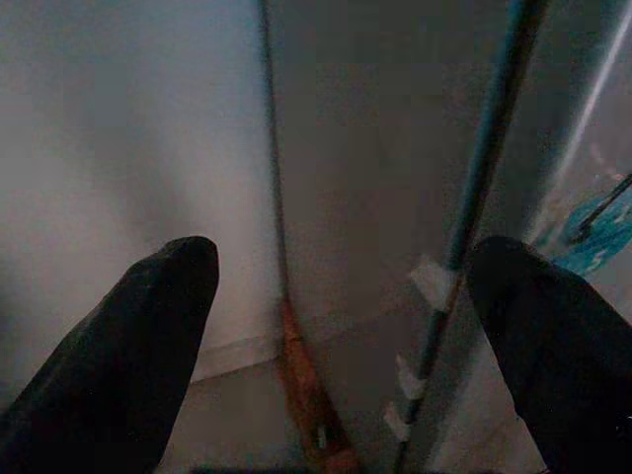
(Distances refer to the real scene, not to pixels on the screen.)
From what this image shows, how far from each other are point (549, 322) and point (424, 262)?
0.188 metres

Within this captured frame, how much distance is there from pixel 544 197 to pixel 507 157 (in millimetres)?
24

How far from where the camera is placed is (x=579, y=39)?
13.5cm

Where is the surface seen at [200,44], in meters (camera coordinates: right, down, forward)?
(-0.151, -0.248, 0.515)

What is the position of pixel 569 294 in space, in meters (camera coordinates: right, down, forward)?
(0.044, 0.010, 0.070)

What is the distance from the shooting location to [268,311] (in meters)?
0.867

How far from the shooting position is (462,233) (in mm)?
214

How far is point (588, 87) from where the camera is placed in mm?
144

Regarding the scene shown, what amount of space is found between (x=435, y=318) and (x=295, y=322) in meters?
0.542

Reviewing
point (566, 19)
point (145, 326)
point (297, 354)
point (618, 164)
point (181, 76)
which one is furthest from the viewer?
point (297, 354)

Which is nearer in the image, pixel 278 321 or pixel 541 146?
pixel 541 146

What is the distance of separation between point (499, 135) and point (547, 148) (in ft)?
0.071

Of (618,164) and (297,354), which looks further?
(297,354)

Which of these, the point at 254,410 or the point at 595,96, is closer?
the point at 595,96

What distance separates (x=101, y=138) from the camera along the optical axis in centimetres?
53.7

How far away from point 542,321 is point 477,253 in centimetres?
3.5

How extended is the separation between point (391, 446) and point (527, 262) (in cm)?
39.4

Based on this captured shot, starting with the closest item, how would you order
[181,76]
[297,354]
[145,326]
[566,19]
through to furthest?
[145,326]
[566,19]
[181,76]
[297,354]

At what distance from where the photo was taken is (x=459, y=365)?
25.7cm

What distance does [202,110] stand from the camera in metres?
0.563

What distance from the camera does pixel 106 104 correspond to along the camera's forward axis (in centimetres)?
51.5

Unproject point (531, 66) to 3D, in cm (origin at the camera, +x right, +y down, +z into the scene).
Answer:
(8.0, -6.4, 15.0)

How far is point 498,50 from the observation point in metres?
0.160
